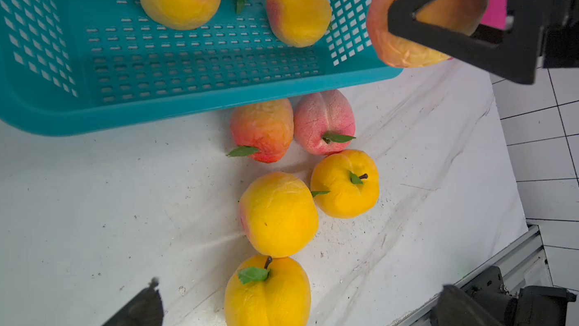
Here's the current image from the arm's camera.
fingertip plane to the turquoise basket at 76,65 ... 18.2 centimeters
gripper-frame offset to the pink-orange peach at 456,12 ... 8.7 centimeters to the right, 7.9 centimeters up and 9.5 centimeters forward
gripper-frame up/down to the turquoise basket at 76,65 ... 3.4 centimeters up
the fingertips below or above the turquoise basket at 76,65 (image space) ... below
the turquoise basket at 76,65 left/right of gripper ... left
